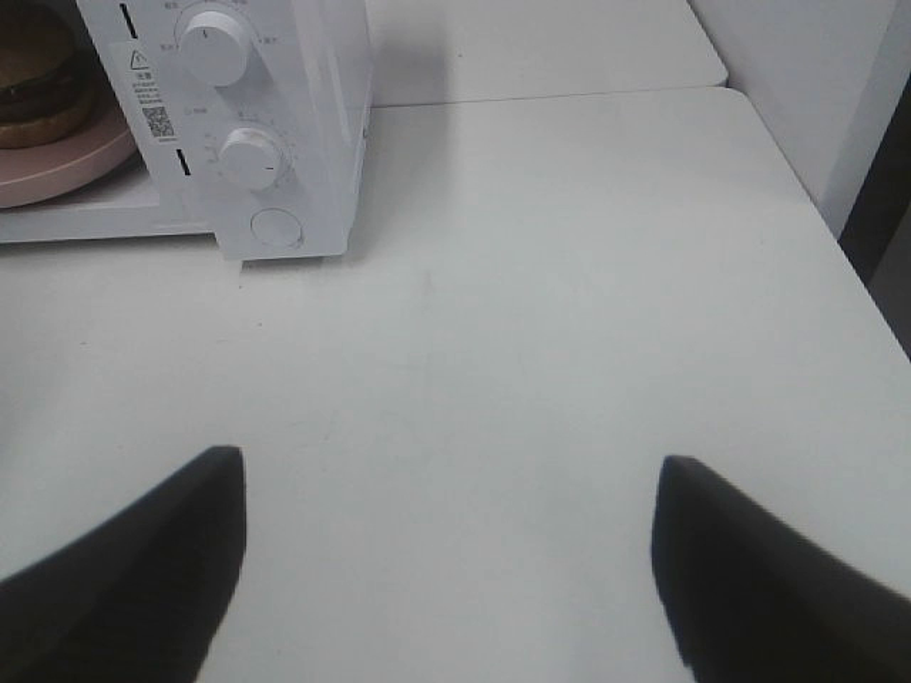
**Question:** Hey, is the microwave at column 225, row 131 at most 60 centimeters away from the gripper's fingertips if you measure in a straight line? (yes/no)
**Answer:** Yes.

**Question:** Can you tell me whether moving the gripper 20 centimeters forward would leave its fingertips short of the sticker? (yes/no)
**Answer:** Yes.

**Question:** Based on the image, should the gripper go left or right to approach the sticker?
**Answer:** Left.

